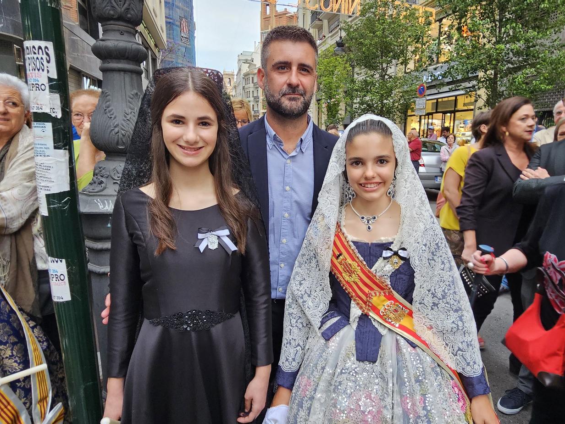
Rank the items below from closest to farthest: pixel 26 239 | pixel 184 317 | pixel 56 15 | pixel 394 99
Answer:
pixel 56 15
pixel 184 317
pixel 26 239
pixel 394 99

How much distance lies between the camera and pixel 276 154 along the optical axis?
225cm

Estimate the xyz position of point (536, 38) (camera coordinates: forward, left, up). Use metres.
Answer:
(8.98, -6.09, 4.15)

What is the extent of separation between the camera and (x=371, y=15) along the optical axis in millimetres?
16005

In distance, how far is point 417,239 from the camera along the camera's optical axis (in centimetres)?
168

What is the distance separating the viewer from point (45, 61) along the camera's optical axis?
1.36 meters

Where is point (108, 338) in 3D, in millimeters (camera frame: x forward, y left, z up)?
(1743, 706, -523)

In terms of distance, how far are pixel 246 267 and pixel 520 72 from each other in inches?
412

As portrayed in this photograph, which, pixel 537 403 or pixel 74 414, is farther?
pixel 537 403

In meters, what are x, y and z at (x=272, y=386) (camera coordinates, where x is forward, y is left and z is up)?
(2.05, 0.04, -0.88)

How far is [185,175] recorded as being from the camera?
1844 millimetres

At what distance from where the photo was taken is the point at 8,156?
262cm

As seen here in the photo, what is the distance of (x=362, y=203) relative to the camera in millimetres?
1921

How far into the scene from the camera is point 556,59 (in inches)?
365

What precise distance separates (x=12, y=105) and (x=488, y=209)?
3475 millimetres

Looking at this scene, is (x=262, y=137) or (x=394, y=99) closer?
(x=262, y=137)

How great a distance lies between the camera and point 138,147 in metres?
1.83

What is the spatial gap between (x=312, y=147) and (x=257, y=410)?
1.36 meters

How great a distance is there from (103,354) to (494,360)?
10.7 feet

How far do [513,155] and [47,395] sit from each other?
3.54 metres

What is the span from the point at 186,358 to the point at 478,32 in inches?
432

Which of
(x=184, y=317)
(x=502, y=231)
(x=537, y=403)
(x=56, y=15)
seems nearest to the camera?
(x=56, y=15)

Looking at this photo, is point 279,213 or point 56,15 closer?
point 56,15
